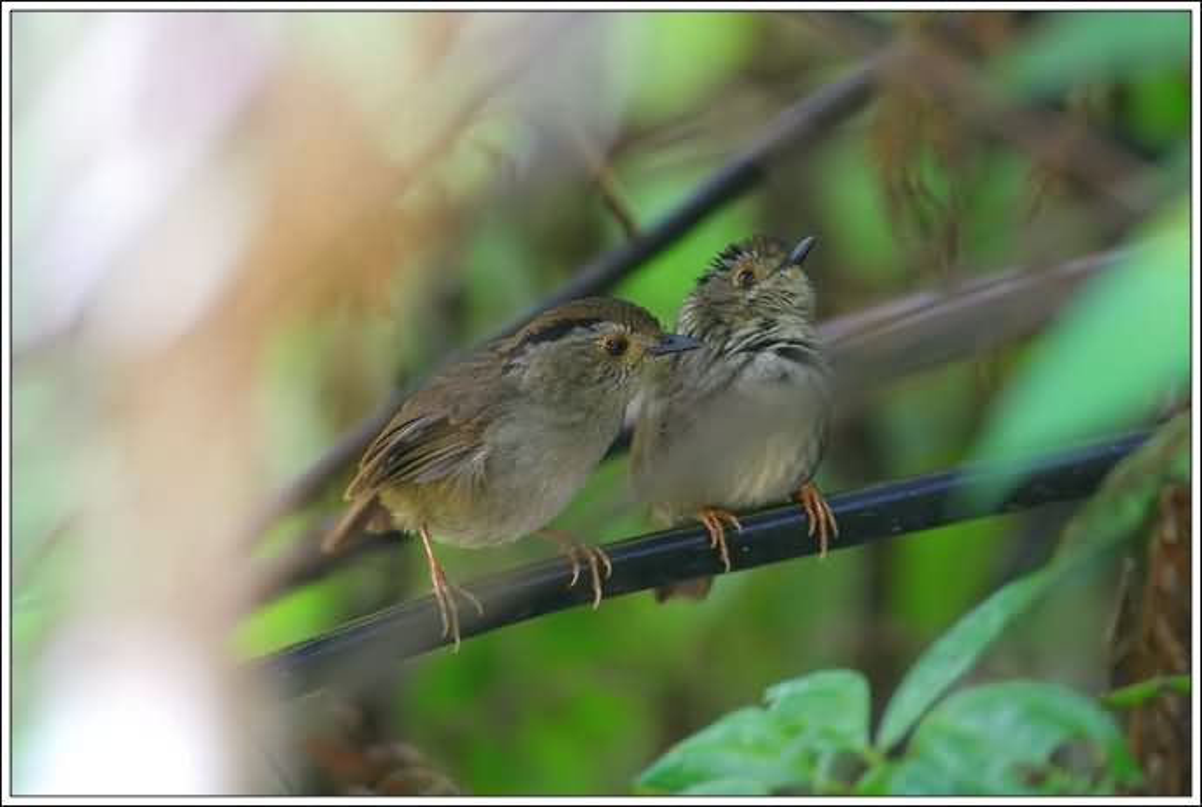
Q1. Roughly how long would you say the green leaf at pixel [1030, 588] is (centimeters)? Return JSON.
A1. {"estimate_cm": 12.4}

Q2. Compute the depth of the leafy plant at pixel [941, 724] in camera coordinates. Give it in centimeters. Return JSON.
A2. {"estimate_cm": 65.8}

